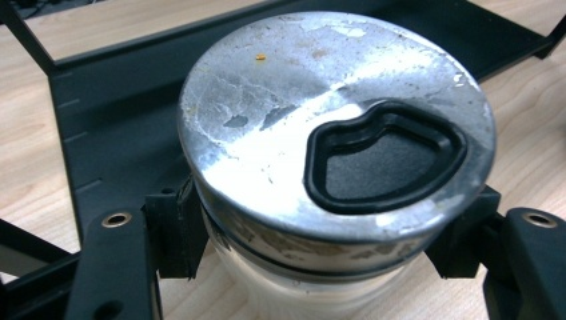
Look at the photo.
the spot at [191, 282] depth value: 14.9 cm.
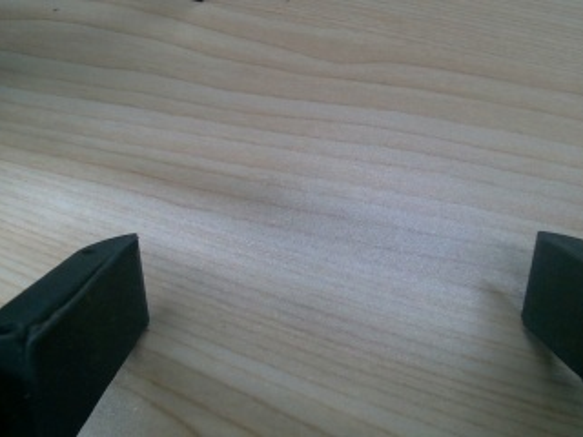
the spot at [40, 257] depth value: 13.4 cm.
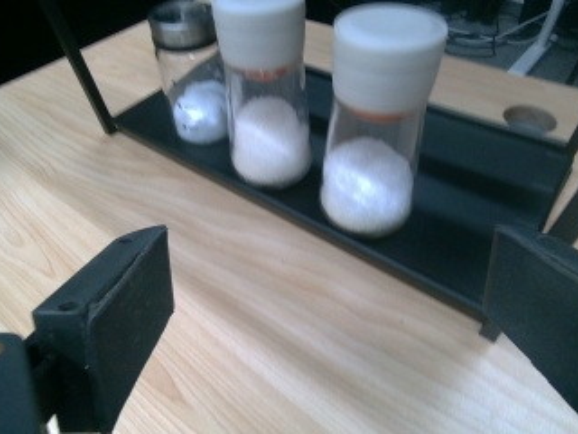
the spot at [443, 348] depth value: 23.9 cm.
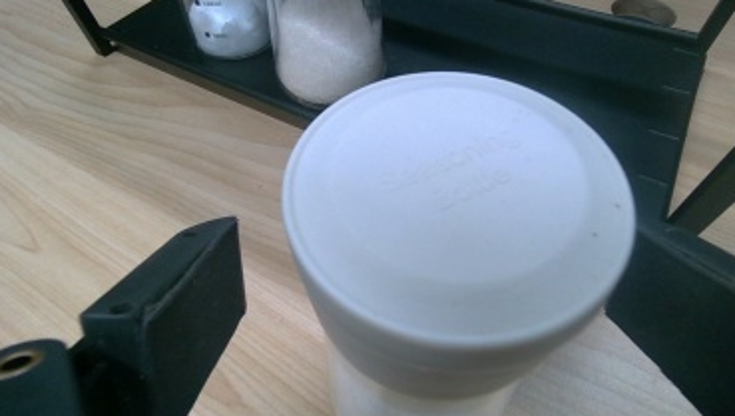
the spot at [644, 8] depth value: 34.9 cm.
